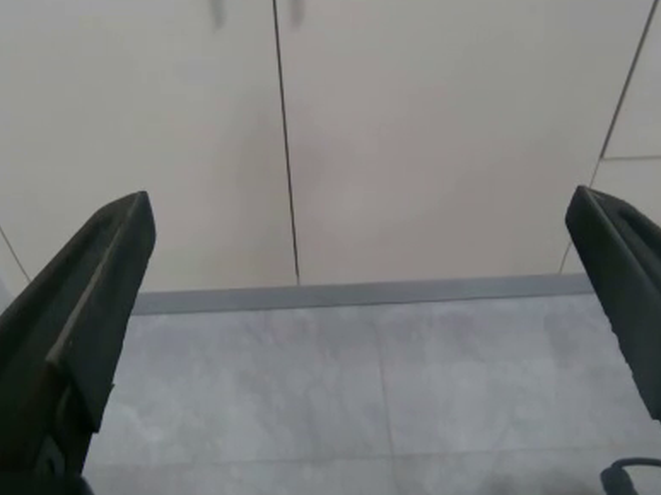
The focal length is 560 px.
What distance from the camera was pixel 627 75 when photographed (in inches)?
25.24

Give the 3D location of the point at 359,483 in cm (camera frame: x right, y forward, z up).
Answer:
(4.1, 79.6, -33.7)

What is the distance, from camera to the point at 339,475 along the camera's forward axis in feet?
2.643

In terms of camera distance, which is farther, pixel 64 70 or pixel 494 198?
pixel 494 198

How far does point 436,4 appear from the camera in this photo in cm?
56.4

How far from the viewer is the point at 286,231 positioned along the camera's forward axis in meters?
0.787

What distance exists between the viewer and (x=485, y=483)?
79.2 centimetres

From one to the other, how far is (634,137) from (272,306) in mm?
618

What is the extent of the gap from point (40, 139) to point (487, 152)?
1.803ft

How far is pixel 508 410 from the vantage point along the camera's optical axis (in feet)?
2.829

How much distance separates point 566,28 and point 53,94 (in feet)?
1.865

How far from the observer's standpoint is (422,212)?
778mm

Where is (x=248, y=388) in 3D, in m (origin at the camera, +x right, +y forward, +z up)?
(-0.132, 0.896, -0.227)

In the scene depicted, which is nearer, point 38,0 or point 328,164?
point 38,0

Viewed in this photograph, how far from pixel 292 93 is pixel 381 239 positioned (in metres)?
0.275

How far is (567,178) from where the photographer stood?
748 mm

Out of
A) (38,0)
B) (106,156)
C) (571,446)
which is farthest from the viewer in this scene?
(571,446)

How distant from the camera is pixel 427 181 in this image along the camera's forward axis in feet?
2.416

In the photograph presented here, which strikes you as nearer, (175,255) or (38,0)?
(38,0)

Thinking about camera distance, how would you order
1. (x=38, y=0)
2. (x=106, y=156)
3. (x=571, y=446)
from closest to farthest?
(x=38, y=0)
(x=106, y=156)
(x=571, y=446)

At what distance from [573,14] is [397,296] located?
1.790 feet

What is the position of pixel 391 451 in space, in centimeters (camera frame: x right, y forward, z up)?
(9.1, 82.7, -30.2)

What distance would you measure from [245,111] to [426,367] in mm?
516
